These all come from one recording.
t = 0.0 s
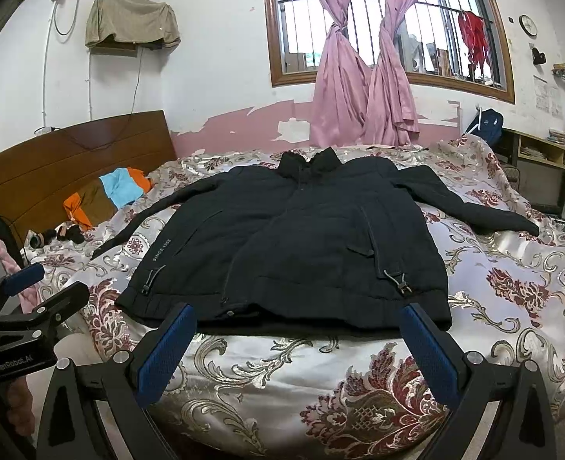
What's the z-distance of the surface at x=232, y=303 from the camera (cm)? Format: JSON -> {"answer_cm": 25.1}
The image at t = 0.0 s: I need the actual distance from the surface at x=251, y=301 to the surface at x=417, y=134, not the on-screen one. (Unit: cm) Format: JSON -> {"answer_cm": 153.4}
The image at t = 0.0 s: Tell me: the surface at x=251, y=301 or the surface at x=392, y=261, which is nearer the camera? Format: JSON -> {"answer": "surface at x=251, y=301"}
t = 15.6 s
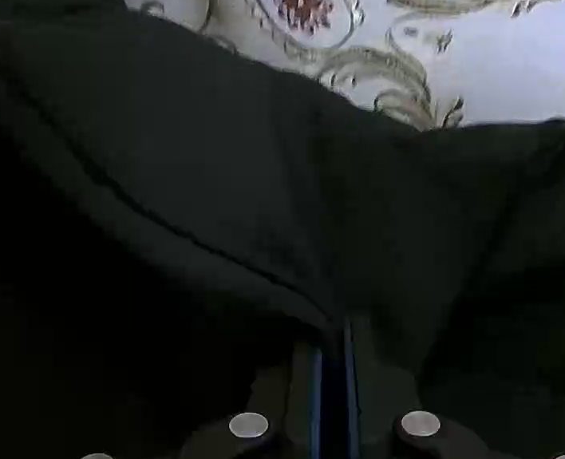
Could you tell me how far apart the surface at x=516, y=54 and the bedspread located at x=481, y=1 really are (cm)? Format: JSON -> {"answer_cm": 4.9}
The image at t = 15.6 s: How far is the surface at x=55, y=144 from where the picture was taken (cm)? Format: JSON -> {"answer_cm": 11.2}
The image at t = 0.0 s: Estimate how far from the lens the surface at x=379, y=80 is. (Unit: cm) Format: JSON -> {"answer_cm": 117.1}
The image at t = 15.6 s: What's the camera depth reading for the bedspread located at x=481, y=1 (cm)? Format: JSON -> {"answer_cm": 22.1}
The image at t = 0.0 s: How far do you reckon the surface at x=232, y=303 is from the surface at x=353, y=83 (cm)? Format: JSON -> {"answer_cm": 144.0}
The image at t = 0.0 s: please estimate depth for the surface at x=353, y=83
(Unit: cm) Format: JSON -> {"answer_cm": 121.0}
